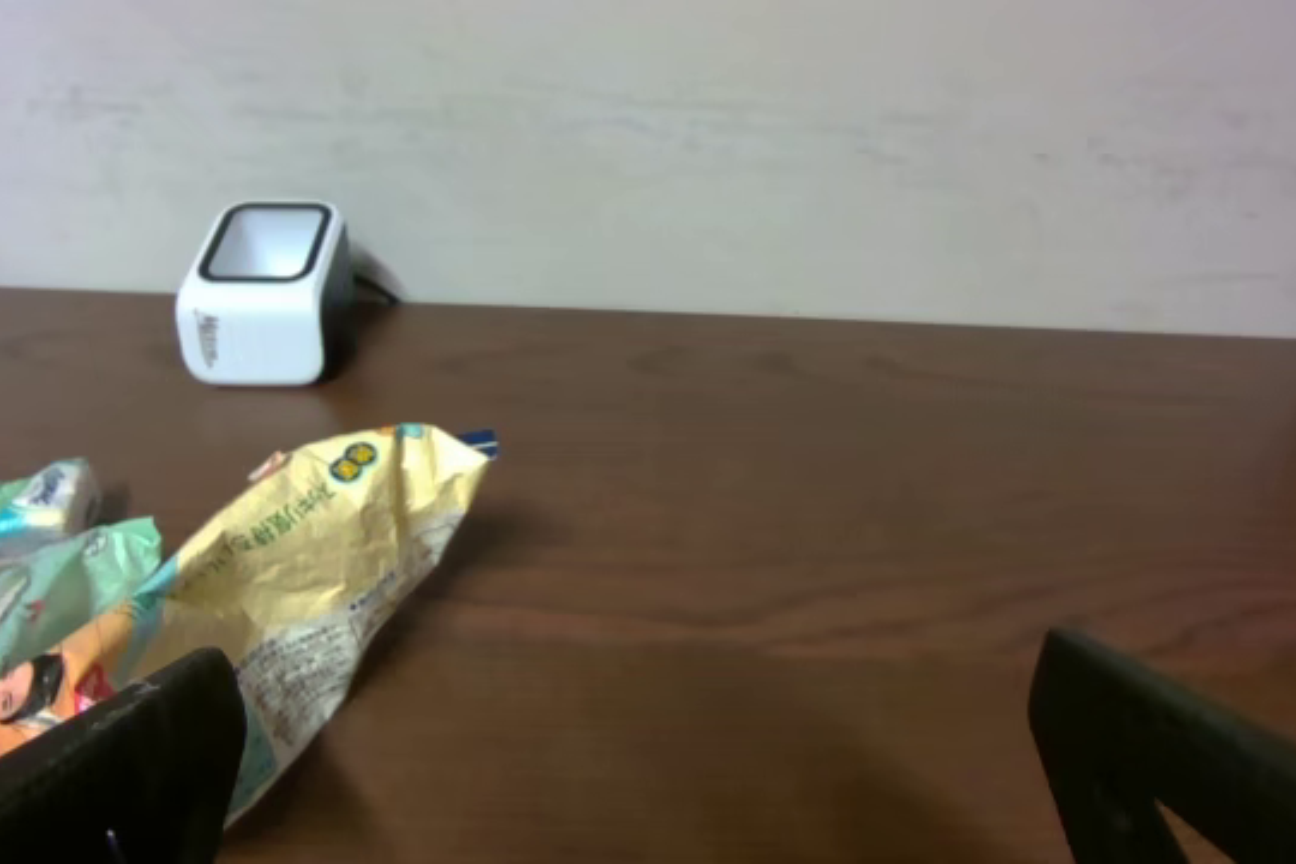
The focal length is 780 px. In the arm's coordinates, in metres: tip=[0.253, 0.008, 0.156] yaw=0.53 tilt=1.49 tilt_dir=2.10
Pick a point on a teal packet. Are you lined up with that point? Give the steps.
Teal packet: at (42, 598)
Going straight down, the gripper lands: below the image
Offset right in the image: about -0.204 m
Offset up in the image: about 0.141 m
Image right, in the arm's axes = (cos(yaw), sin(yaw)) = (cos(0.53), sin(0.53)) = (0.863, 0.506)
Image up, in the arm's axes = (-sin(yaw), cos(yaw)) = (-0.506, 0.863)
Move = offset right * image right + offset up * image up = -0.204 * (0.863, 0.506) + 0.141 * (-0.506, 0.863) = (-0.247, 0.018) m
Goal = tip + move = (0.253, 0.008) + (-0.247, 0.018) = (0.006, 0.026) m
Distance to move = sqrt((-0.247)^2 + 0.018^2) = 0.248 m
Lined up (within 0.02 m)? 0.248 >= 0.02, so no
